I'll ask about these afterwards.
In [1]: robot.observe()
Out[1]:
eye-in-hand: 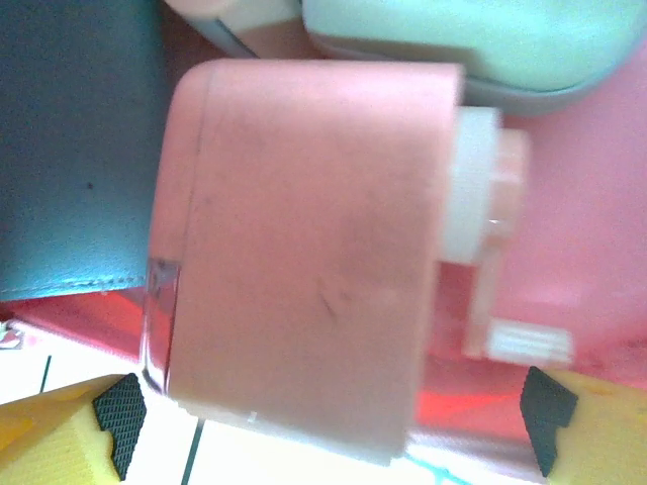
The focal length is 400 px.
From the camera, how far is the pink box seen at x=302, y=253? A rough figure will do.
8 centimeters from the camera.
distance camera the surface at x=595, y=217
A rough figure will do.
Close to 12 centimeters.
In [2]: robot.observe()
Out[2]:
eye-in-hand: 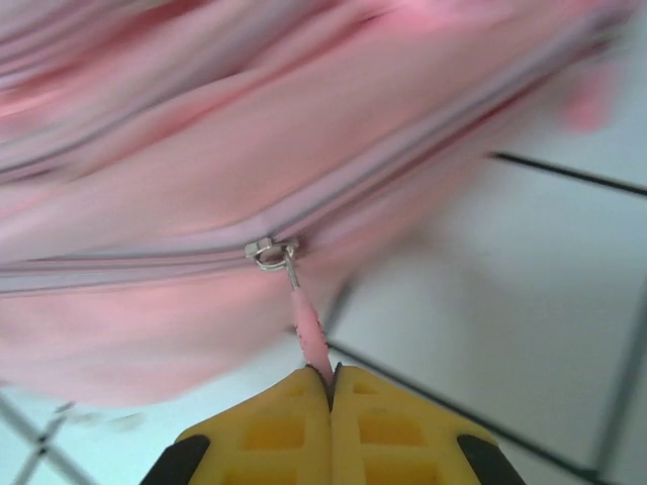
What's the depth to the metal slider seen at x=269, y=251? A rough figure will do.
About 17 centimeters from the camera.
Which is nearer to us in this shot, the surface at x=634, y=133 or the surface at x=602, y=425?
The surface at x=602, y=425 is closer to the camera.
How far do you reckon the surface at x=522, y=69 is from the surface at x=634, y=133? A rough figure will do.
I get 5 centimeters.
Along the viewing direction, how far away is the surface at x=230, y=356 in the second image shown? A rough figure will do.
Its depth is about 17 centimeters.
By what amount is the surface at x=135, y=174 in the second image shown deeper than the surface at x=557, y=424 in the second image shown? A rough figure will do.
By about 6 centimeters.
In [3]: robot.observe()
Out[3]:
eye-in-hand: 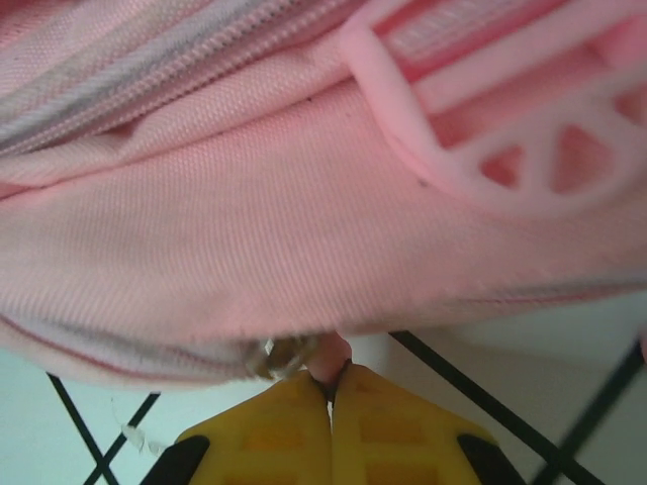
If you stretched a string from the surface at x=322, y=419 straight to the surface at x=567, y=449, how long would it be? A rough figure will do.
approx 6 centimeters
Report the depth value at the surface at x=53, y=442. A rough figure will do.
The camera is 15 centimeters from the surface at x=53, y=442.
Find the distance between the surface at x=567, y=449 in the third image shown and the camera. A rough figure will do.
It's roughly 9 centimeters from the lens.
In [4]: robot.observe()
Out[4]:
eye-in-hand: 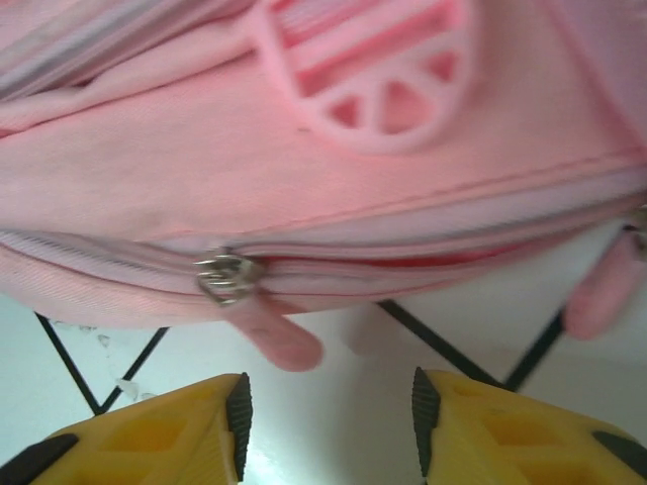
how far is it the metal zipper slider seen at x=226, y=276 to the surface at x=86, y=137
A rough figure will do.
That's roughly 4 centimeters.
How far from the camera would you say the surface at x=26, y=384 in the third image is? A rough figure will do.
Depth: 16 centimeters.
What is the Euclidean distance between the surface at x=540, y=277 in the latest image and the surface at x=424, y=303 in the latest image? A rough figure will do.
I'd say 3 centimeters.
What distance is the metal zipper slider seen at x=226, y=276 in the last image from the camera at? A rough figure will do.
It's 9 centimeters away.
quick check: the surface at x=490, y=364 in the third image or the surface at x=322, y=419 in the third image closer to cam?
That would be the surface at x=322, y=419 in the third image.
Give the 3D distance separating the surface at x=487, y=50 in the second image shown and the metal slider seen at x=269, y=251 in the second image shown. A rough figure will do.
About 12 centimeters.
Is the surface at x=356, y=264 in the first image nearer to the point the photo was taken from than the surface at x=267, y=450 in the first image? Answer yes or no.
Yes.
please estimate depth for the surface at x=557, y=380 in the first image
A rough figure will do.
It's 8 centimeters away.
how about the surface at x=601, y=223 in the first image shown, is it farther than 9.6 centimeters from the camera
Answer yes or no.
Yes.
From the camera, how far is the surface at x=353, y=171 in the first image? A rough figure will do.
I'd estimate 7 centimeters.
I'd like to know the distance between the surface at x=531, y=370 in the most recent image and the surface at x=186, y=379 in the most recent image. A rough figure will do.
Around 11 centimeters.
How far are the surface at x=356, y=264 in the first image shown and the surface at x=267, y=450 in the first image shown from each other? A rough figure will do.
I'd say 13 centimeters.
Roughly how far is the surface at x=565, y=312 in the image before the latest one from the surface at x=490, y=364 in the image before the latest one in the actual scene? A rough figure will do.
My estimate is 2 centimeters.
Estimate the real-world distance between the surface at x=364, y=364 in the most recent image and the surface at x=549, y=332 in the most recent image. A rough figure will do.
Estimated: 5 centimeters.
